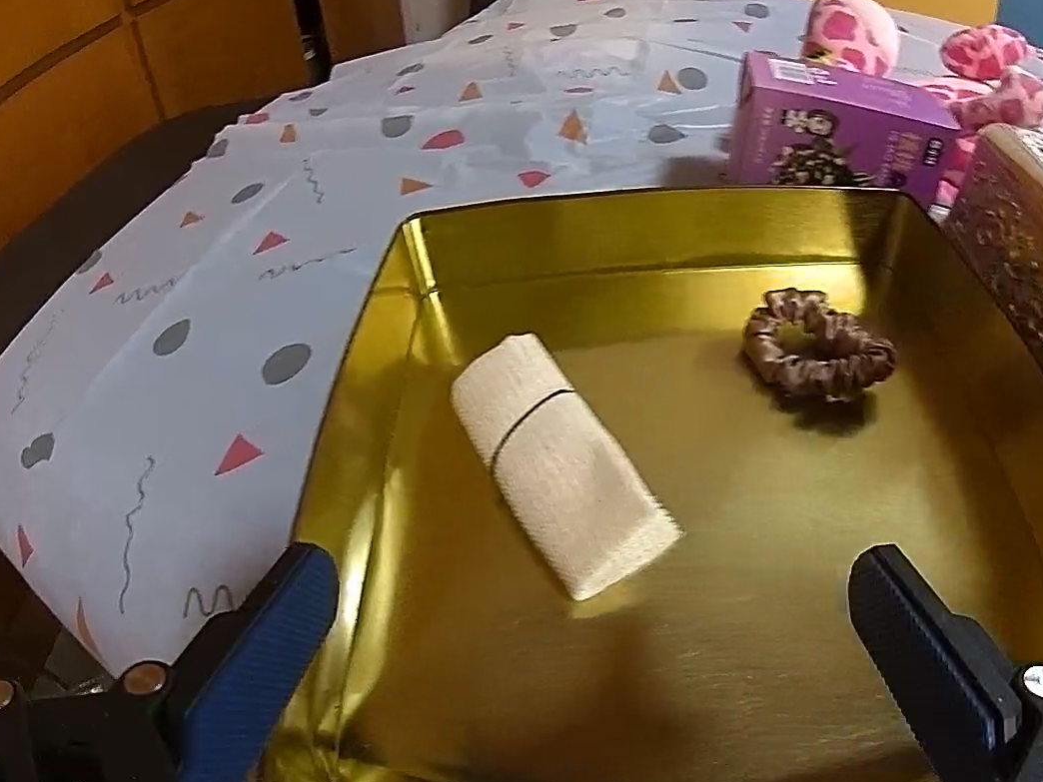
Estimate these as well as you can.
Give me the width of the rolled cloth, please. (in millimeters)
The width of the rolled cloth is 45 millimeters.

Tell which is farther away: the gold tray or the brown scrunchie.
Ranking the gold tray and the brown scrunchie by depth, the farther comes out as the brown scrunchie.

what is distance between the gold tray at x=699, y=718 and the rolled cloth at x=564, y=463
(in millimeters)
The Euclidean distance from the gold tray to the rolled cloth measures 99 millimeters.

